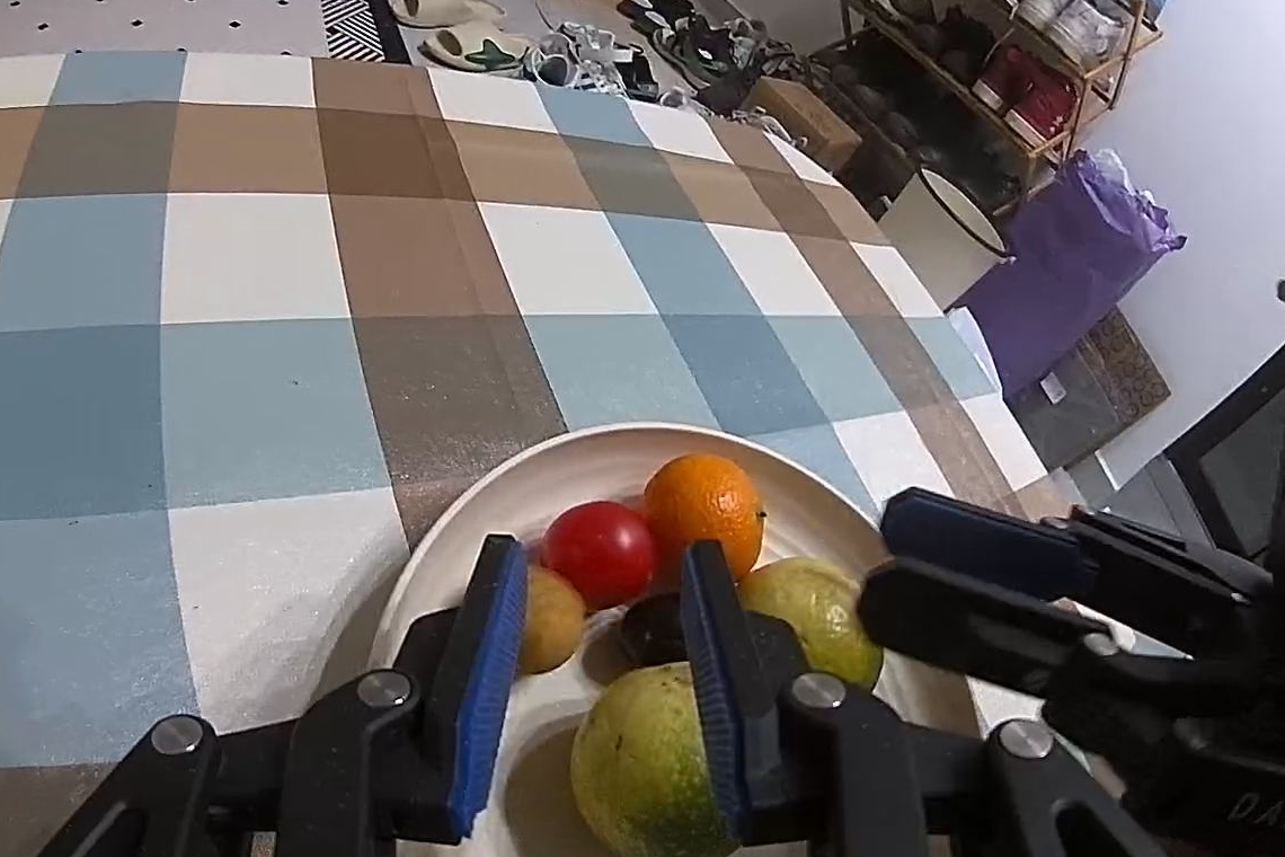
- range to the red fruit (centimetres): 17.1
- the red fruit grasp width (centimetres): 2.9
